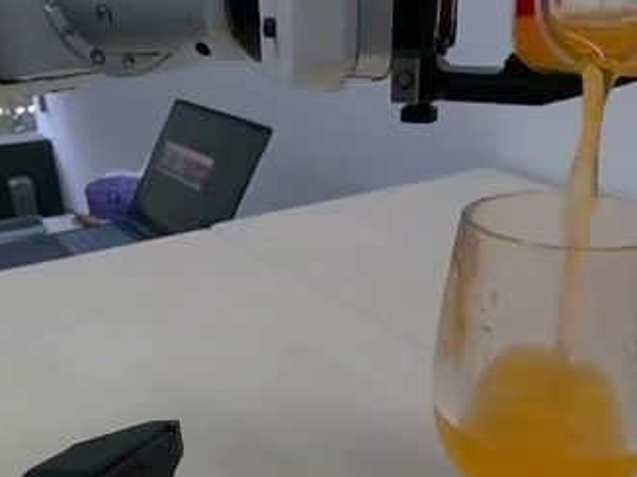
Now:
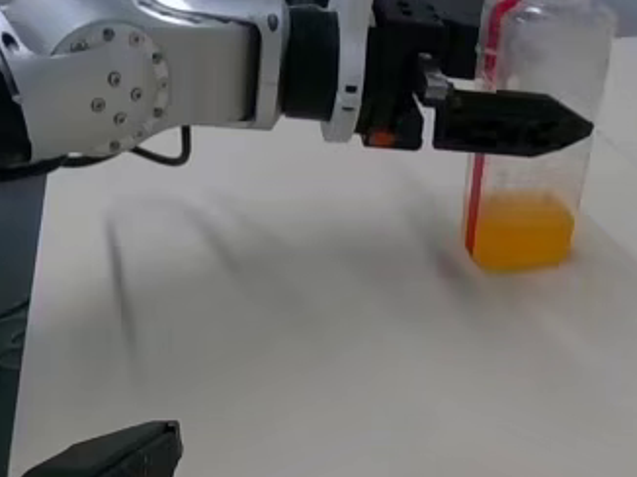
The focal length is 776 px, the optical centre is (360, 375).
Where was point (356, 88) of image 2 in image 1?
moved
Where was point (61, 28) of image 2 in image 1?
moved
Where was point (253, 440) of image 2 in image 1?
out of view
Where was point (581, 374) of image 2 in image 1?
[395, 473]
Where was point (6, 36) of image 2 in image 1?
moved
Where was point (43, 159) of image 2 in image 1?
moved
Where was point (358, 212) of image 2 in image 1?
[152, 377]
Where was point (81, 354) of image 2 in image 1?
out of view
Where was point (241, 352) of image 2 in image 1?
out of view
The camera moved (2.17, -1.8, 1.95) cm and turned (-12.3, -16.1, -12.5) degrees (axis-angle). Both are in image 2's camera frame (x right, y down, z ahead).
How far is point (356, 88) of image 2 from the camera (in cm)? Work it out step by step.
In image 1: it moved, so can't triangulate
Depth by eye ≈ 33.7 cm
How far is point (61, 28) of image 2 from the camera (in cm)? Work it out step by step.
In image 1: it moved, so can't triangulate
Depth by eye ≈ 28.4 cm
